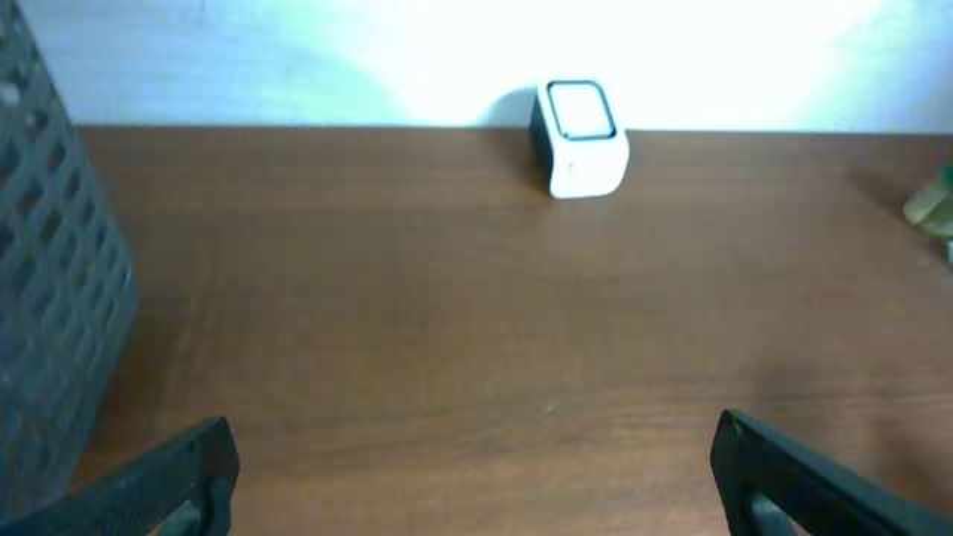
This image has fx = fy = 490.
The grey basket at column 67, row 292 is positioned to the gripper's left.
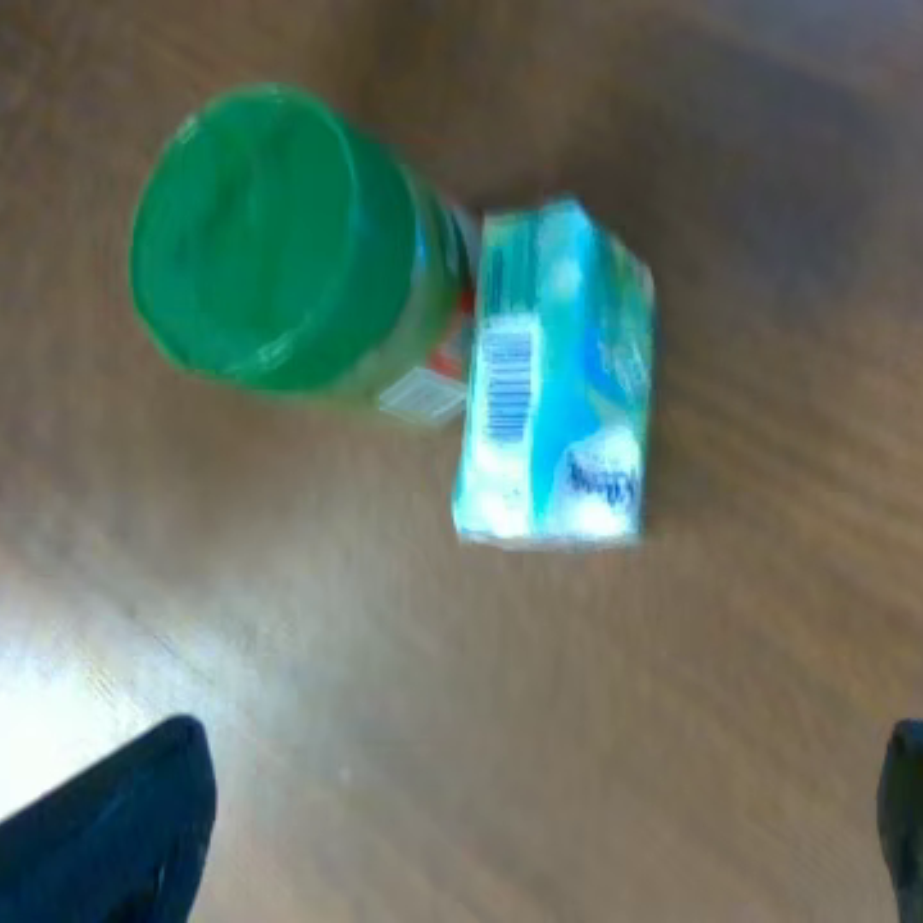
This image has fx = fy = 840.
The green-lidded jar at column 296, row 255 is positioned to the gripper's left.
